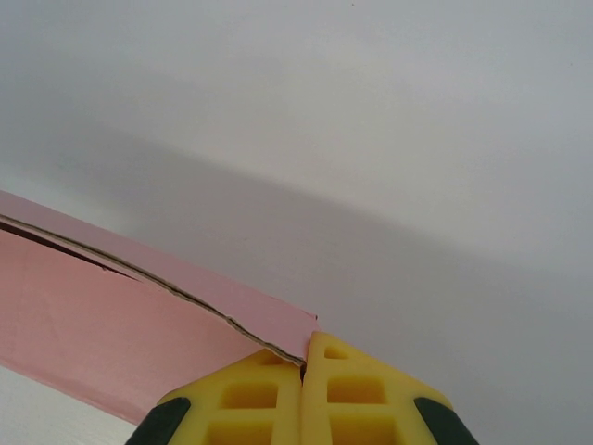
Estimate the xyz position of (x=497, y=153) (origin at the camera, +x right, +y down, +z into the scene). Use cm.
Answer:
(13.3, -4.6, 24.1)

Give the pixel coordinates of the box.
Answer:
[93,324]

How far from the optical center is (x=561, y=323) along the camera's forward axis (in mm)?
197

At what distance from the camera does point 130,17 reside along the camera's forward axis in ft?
1.04

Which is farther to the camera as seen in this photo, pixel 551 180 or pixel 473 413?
pixel 551 180

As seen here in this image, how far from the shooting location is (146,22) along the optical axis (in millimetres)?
313

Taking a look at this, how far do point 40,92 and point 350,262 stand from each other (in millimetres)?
282

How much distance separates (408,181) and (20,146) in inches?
11.16

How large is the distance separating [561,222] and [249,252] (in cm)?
19.2

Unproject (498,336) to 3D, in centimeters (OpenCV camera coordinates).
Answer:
(10.9, 6.2, 19.6)

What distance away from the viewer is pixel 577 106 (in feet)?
0.83

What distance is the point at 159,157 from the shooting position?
10.11 inches

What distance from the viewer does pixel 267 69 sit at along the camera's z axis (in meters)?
0.28

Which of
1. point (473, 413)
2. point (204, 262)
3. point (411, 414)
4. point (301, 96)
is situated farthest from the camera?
point (301, 96)

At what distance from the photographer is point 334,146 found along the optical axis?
0.25 metres

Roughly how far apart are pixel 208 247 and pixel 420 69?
0.20m

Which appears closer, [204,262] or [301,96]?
[204,262]

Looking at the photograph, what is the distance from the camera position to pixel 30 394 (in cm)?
20.0
